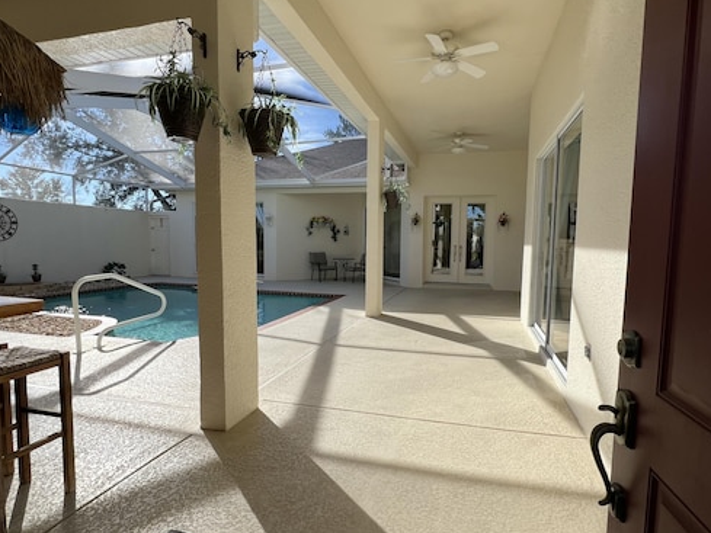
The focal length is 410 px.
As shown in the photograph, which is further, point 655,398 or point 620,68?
point 620,68

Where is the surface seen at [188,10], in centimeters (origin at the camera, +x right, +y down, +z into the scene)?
(-91, -141, 232)

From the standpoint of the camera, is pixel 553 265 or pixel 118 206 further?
pixel 118 206

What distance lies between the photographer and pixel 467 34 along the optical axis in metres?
3.94

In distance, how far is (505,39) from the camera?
3991 millimetres

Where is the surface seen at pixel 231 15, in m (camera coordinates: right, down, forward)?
(-0.69, -1.43, 2.37)

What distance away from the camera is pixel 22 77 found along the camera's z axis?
1700 millimetres

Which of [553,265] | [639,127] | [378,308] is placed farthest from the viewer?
[378,308]

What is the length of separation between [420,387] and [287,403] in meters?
1.04

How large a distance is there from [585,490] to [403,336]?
3.01m

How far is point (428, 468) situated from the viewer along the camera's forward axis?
2.05 metres

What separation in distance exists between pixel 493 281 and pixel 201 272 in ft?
25.0

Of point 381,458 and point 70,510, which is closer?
point 70,510

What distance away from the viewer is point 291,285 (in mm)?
10647

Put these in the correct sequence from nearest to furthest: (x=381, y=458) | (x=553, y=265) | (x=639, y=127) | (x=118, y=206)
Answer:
(x=639, y=127) → (x=381, y=458) → (x=553, y=265) → (x=118, y=206)

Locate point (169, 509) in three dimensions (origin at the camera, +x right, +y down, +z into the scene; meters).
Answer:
(-0.79, 1.05, 1.79)

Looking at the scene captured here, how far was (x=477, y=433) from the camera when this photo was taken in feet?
7.89

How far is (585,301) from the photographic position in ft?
7.99

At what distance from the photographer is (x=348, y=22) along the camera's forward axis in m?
3.84

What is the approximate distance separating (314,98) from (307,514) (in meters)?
5.58

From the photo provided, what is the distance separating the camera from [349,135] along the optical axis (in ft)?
26.3

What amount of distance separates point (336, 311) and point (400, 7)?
4.24m

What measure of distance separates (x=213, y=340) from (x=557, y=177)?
11.2ft
